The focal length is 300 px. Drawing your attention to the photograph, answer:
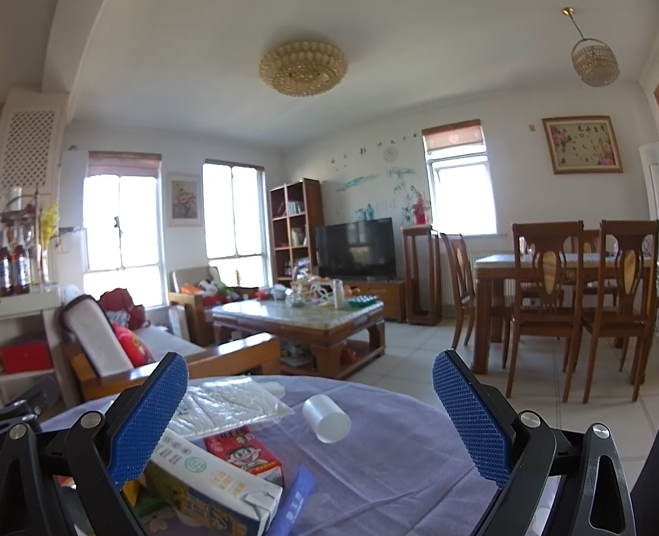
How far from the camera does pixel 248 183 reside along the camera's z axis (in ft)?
14.72

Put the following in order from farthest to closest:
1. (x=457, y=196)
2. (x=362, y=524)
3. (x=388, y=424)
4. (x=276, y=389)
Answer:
(x=457, y=196), (x=276, y=389), (x=388, y=424), (x=362, y=524)

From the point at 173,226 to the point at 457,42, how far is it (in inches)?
149.20

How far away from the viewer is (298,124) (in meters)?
3.94

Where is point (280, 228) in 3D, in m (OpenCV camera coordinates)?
(-0.768, -0.623, 4.755)

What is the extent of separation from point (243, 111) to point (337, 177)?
1.74 m

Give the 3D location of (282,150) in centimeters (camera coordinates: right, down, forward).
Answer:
(-78.3, -204.6, 494.0)

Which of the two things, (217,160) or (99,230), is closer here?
(99,230)

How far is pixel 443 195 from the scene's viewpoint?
11.628ft

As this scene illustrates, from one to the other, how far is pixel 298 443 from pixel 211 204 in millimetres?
4144

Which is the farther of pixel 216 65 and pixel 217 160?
pixel 217 160

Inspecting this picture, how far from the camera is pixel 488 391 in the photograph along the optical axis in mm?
81

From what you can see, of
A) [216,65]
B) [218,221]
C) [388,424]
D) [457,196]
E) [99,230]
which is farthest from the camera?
[218,221]

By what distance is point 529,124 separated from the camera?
269.7 centimetres

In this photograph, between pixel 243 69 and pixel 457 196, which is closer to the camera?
pixel 243 69

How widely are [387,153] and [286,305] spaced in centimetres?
255.4

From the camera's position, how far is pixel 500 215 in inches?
122.08

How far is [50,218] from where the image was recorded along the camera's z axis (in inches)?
47.24

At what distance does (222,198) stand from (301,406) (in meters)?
4.18

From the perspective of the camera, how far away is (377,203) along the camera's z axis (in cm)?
407.2

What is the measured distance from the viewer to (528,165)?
2.80 meters

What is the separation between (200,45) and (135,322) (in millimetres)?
2470

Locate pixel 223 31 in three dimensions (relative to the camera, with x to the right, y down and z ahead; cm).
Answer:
(-77.1, -184.5, 170.6)
